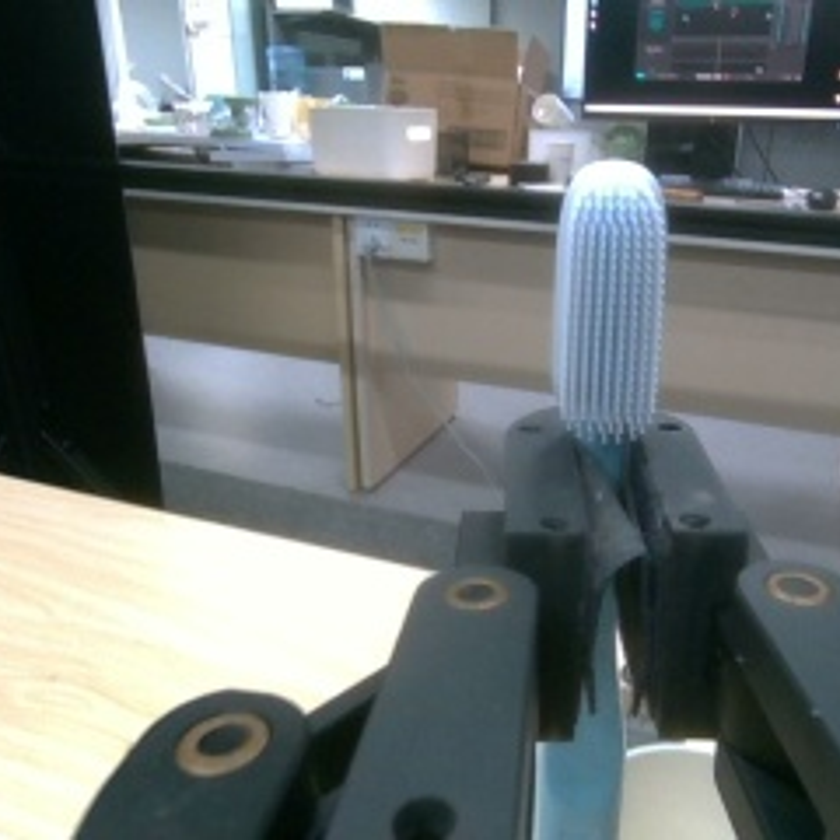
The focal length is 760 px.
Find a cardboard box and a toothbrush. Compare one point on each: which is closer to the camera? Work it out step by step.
Cardboard box: at (456, 78), depth ≈ 177.3 cm
Toothbrush: at (610, 306), depth ≈ 8.9 cm
Depths: 8.9 < 177.3
Closer: toothbrush
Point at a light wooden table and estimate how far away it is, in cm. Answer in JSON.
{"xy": [47, 610], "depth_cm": 42.0}
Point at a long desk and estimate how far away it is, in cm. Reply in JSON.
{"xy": [526, 285], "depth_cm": 151.9}
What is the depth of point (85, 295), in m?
1.237
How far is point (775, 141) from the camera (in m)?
1.768
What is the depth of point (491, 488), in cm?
192.2
